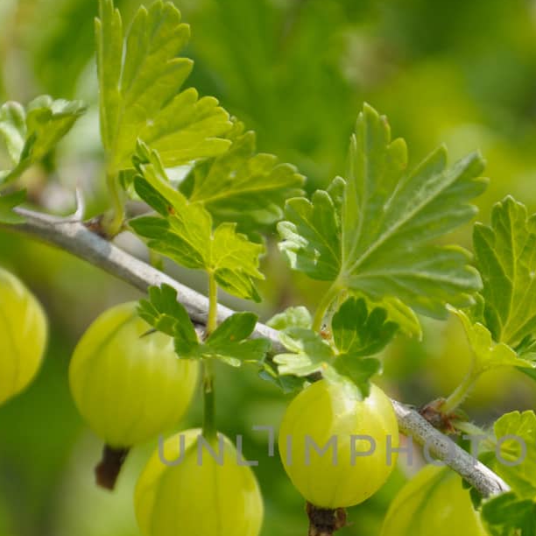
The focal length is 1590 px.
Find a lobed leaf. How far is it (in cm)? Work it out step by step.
Location: (388, 226)
Edges: (292, 198), (466, 251)
Apparent size = √((466 - 292)² + (251 - 198)²) = 182 px
Actual size ≈ 1.9 cm
Depth = focal length · actual size / apparent size = 1590 · 1.9 / 182 = 16.6 cm
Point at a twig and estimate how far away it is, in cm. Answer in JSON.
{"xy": [193, 306], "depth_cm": 17.9}
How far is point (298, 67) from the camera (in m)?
0.238
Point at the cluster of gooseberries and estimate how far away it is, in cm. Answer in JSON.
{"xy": [229, 505], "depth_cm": 18.1}
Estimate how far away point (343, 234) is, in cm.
17.1
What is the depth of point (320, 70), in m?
0.240
